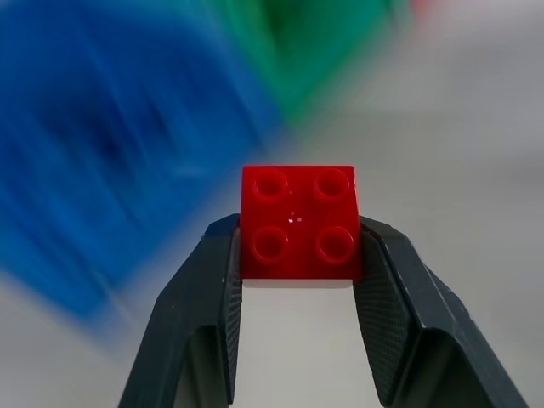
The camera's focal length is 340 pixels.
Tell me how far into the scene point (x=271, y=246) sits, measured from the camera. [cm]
8.8cm
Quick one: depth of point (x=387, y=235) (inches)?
3.2in
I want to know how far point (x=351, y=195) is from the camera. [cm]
9.2cm
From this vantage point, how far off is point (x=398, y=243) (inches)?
3.0in
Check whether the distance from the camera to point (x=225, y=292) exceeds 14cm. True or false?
false
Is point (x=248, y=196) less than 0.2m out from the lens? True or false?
true
